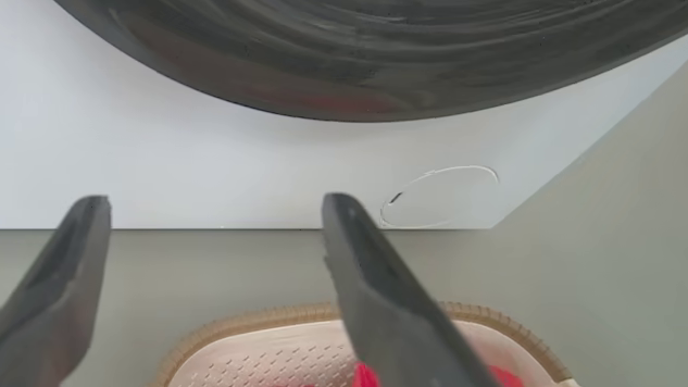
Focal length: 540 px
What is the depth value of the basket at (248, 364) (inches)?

13.7

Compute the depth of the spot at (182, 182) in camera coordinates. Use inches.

15.9

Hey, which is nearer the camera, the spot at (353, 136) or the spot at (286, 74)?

spot at (286, 74)

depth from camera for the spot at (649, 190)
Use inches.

30.8

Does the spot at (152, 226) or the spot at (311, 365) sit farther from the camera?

spot at (152, 226)

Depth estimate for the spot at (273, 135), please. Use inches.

15.0

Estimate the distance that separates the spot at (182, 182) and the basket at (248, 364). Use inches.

5.8

